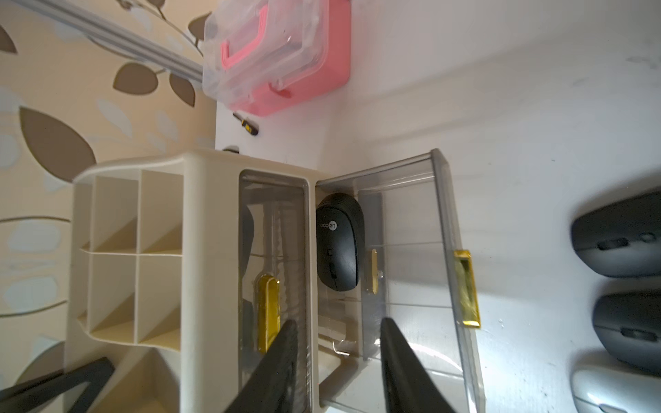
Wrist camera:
[request] How far is the black mouse at [341, 277] from where the fingertips are? I need it in m. Round it.
[reply] Around 0.15 m
[request] How far is the beige organiser at [191, 224] from where the fingertips are? I need it in m. Round it.
[reply] Around 0.10 m
[request] How far is the pink toolbox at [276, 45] from where the fingertips are? I need it in m. Round it.
[reply] Around 0.34 m
